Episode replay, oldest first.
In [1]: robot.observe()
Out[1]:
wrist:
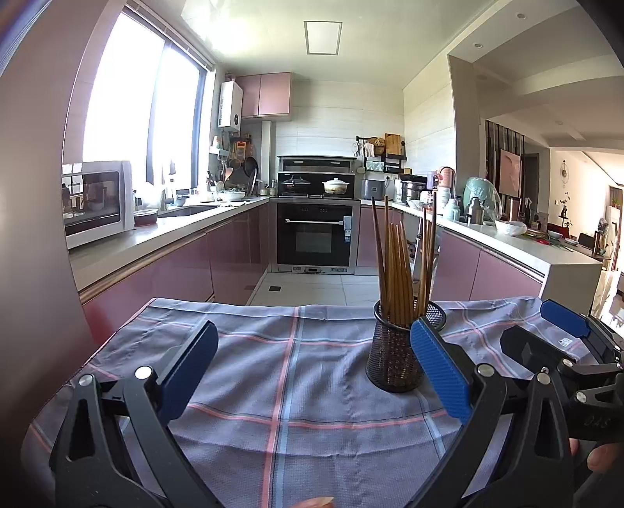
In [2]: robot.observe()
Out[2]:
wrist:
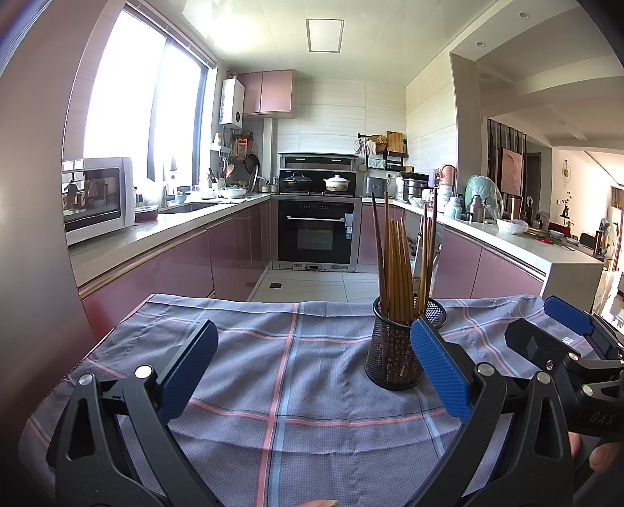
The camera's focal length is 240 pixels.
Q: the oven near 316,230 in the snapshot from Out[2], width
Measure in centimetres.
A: 83 centimeters
